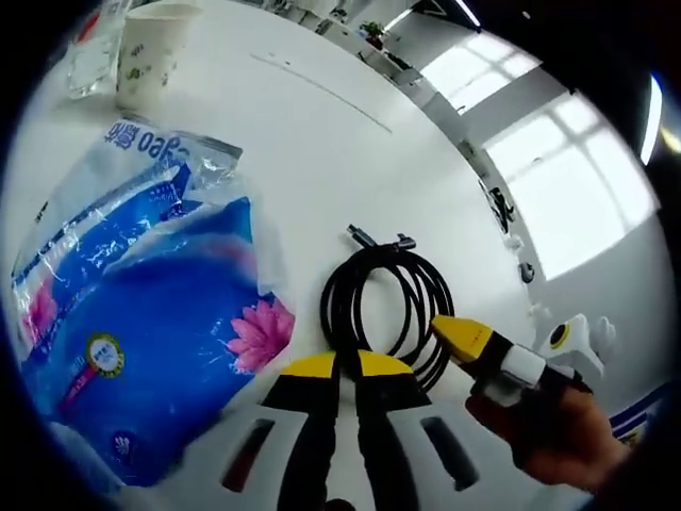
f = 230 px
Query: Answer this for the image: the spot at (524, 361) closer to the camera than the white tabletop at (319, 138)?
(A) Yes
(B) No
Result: (A) Yes
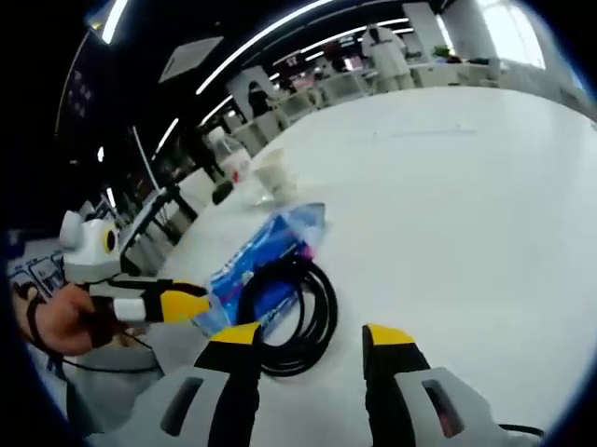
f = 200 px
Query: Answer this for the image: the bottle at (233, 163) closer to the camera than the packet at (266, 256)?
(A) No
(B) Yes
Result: (A) No
